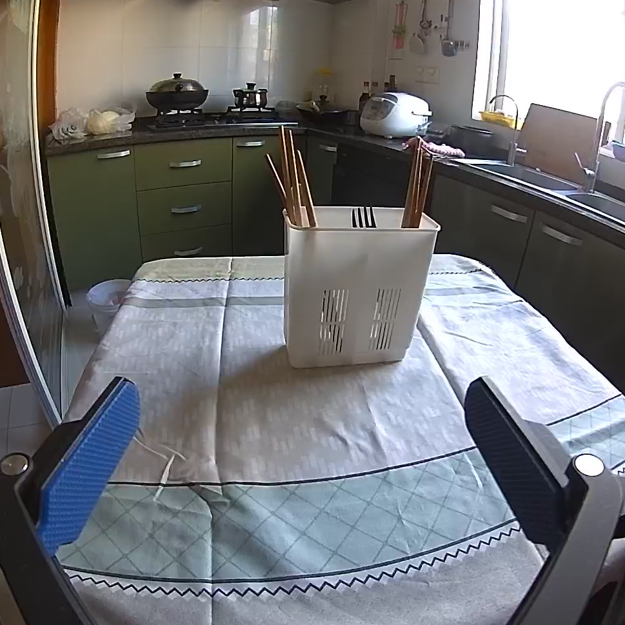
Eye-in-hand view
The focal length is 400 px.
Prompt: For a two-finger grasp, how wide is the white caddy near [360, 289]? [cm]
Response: About 14.1 cm.

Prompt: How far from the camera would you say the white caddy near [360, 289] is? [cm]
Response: It's roughly 37.8 cm from the lens.

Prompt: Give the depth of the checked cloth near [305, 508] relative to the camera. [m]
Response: It's 0.264 m away.

